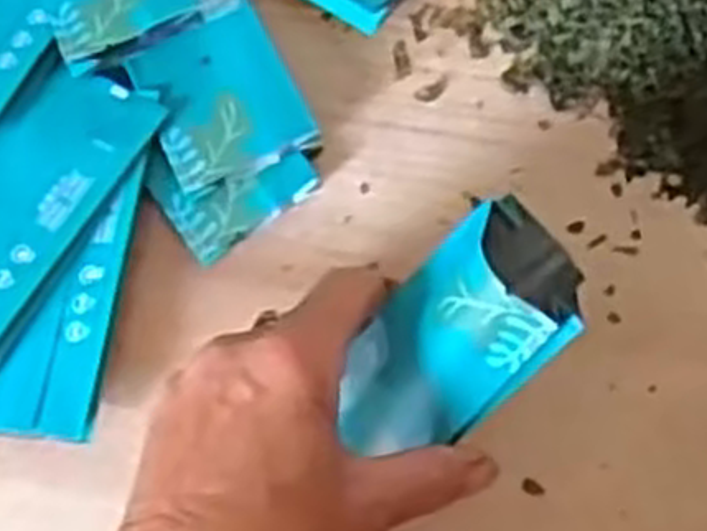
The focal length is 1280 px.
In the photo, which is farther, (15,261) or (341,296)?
(15,261)

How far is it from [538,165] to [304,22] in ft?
0.357

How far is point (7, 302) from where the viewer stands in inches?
17.95

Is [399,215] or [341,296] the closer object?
[341,296]

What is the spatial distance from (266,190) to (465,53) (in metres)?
0.099

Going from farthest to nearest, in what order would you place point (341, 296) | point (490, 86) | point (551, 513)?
point (490, 86) > point (551, 513) > point (341, 296)

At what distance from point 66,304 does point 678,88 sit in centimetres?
24.3

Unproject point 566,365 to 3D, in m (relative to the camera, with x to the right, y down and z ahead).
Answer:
(0.078, 0.036, 0.468)

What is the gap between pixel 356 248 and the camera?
0.486 m

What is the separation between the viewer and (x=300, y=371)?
0.364 meters

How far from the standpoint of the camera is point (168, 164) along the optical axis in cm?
47.5

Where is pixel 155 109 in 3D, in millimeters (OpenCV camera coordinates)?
(-75, -59, 482)

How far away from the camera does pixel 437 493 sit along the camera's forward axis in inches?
15.48

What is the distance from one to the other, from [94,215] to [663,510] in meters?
0.230

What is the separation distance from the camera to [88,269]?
0.461 meters

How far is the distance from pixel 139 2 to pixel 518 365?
21.0cm

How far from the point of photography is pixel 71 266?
462mm

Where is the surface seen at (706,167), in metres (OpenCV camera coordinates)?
(0.136, -0.038, 0.489)

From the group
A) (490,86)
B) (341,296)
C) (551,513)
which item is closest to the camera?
(341,296)

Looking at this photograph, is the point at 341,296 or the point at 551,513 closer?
the point at 341,296

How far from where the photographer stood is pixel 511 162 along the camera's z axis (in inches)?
19.50

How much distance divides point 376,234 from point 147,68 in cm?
10.9

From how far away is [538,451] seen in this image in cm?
46.0
